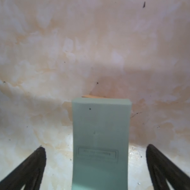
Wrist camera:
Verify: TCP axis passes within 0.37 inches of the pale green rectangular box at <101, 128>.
no
